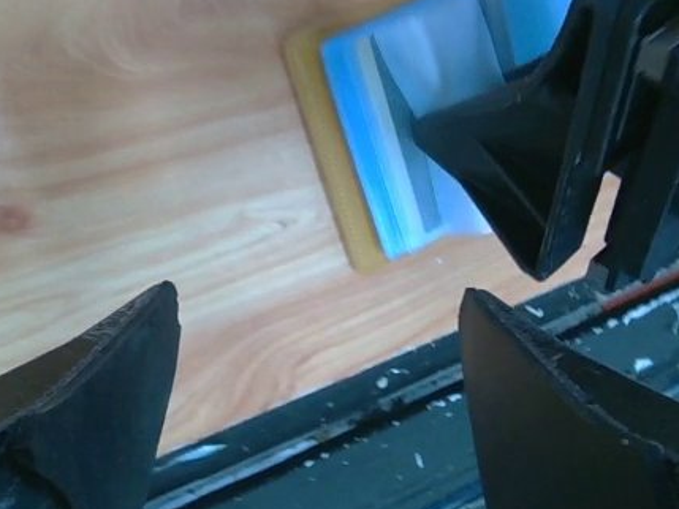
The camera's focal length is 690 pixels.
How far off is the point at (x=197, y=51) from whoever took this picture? 9.3 inches
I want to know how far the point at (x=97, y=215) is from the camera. 9.5 inches
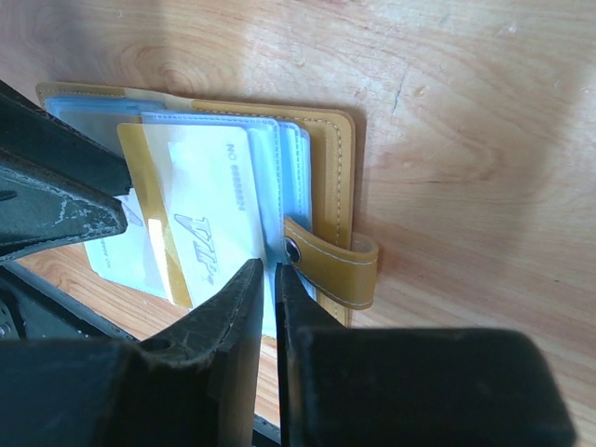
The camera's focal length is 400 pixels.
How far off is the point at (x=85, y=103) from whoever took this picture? 6.4 inches
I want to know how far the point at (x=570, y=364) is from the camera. 4.6 inches
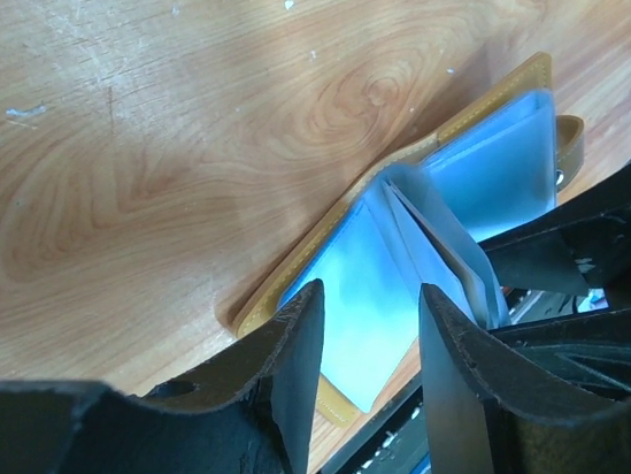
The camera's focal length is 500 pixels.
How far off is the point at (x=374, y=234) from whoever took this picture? 7.0 inches
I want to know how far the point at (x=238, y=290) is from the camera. 6.3 inches
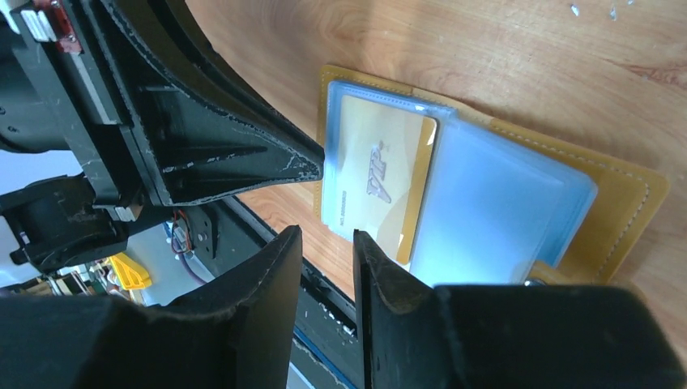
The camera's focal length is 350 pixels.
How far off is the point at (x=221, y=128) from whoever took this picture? 6.4 inches
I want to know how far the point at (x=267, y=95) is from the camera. 9.4 inches
